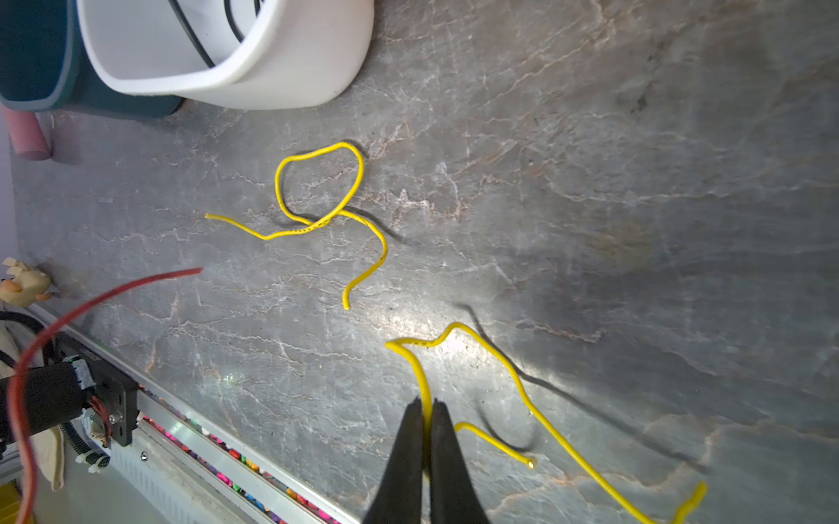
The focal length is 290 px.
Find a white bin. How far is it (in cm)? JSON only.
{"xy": [295, 60], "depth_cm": 12.3}
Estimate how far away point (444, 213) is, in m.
0.150
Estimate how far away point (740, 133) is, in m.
0.103
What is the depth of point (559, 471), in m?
0.137
